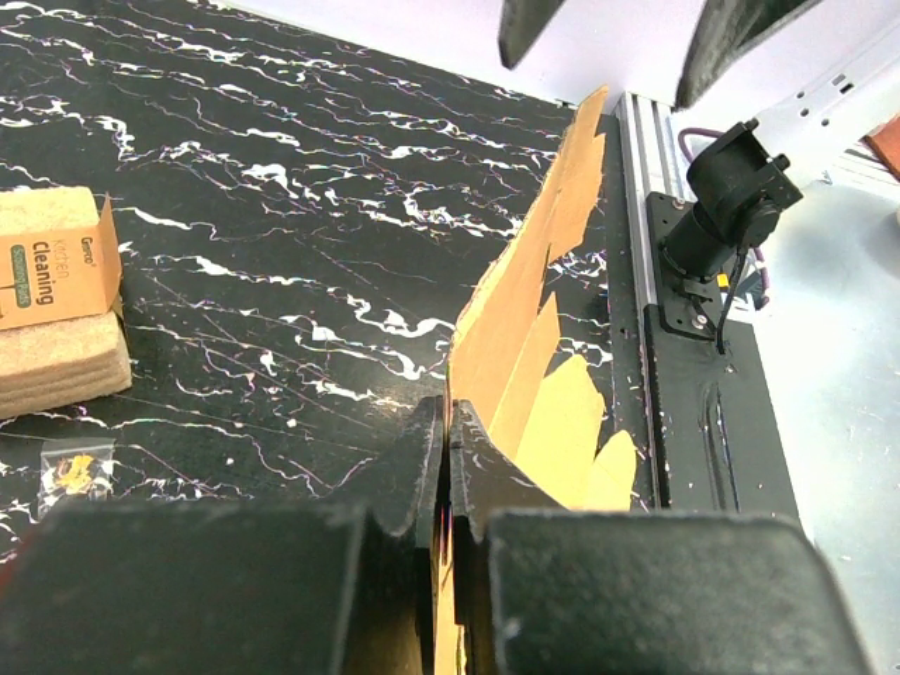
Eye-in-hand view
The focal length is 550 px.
Where should a robot be, left or right of the cardboard at (61, 263), to push it away from the side edge of the picture it's nearest?
left

Relative to the cardboard at (61, 263), is steering to the right a move away from or toward it?
away from

Should a rope on the small plastic bag at (76, 467) be pulled rightwards to centre it in the frame?
yes

